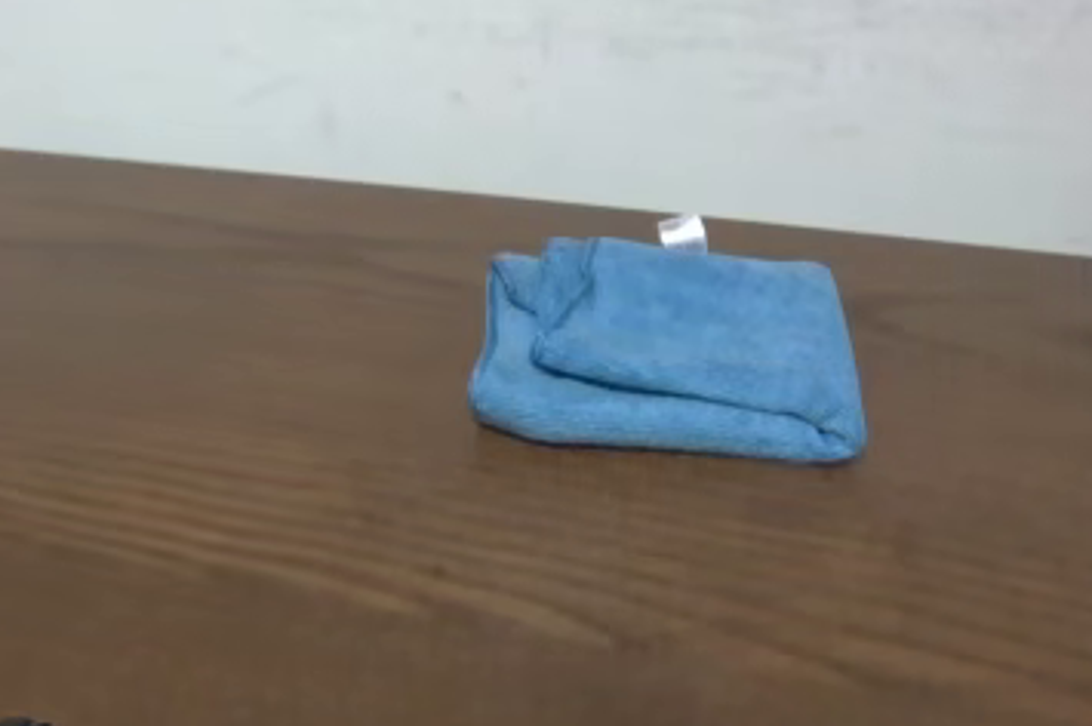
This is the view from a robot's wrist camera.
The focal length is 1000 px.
The object referred to as the blue cloth is roughly 15.5 centimeters long.
